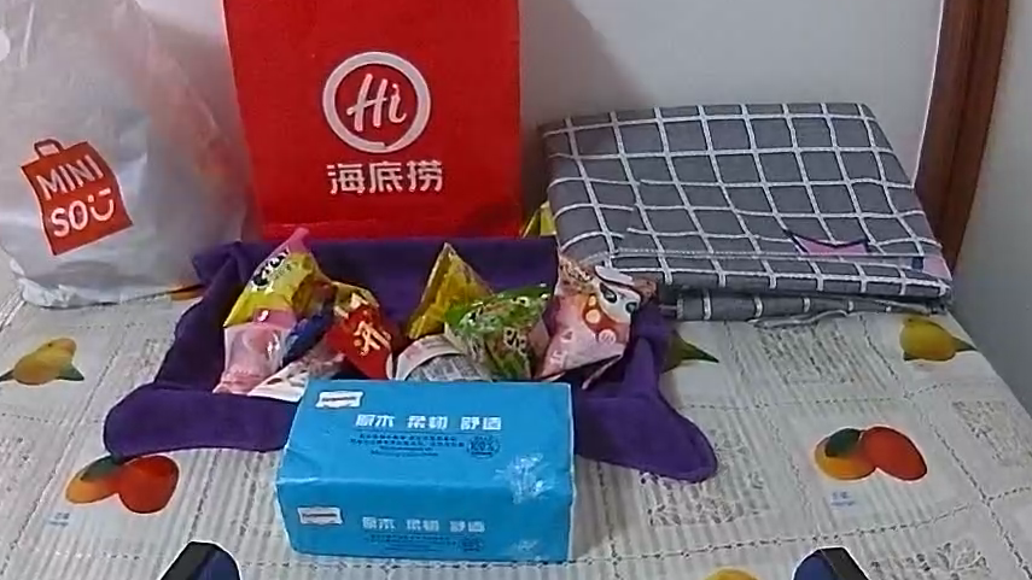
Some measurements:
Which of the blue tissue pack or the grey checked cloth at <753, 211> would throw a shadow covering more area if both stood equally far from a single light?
The grey checked cloth.

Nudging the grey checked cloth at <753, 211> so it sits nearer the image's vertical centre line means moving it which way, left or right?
Left.

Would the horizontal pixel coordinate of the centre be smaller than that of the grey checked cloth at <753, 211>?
Yes.

